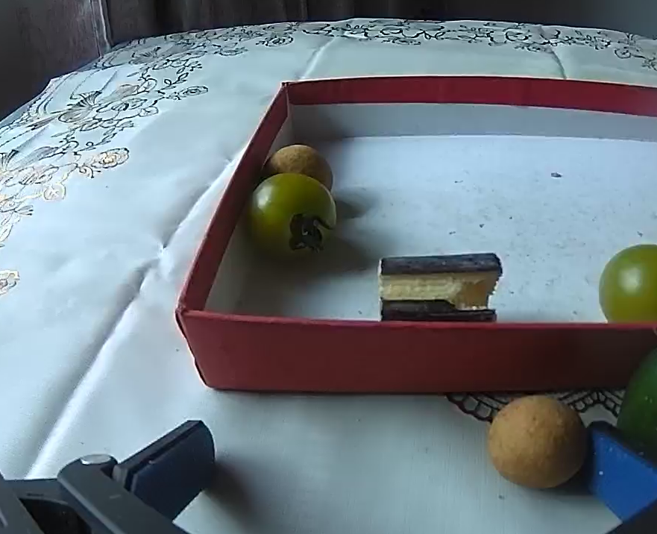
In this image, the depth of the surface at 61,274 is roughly 9.3 in.
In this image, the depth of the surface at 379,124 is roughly 11.7 in.
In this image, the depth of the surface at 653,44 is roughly 18.6 in.
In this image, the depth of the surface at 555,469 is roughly 4.8 in.
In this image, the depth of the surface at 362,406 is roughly 6.5 in.
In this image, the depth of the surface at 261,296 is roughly 8.0 in.
